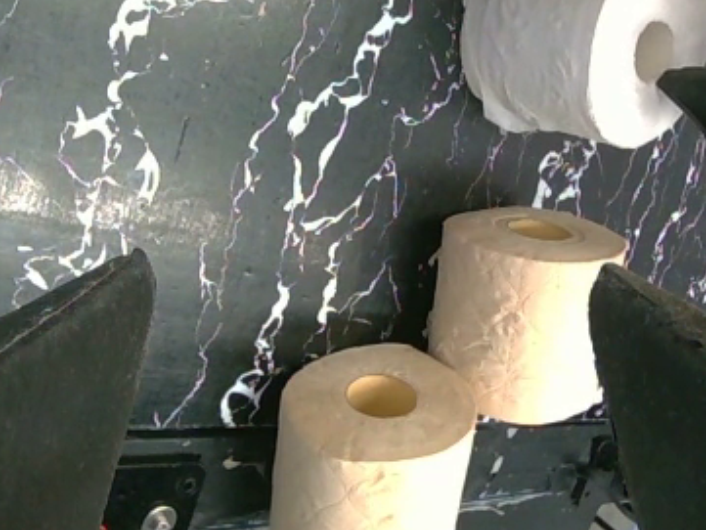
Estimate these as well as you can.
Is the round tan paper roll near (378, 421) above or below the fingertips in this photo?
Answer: Below.
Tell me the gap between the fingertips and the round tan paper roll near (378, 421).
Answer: 28.8 cm.
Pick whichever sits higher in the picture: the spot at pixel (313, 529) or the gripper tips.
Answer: The gripper tips.
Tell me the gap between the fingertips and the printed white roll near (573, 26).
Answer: 29.1 cm.
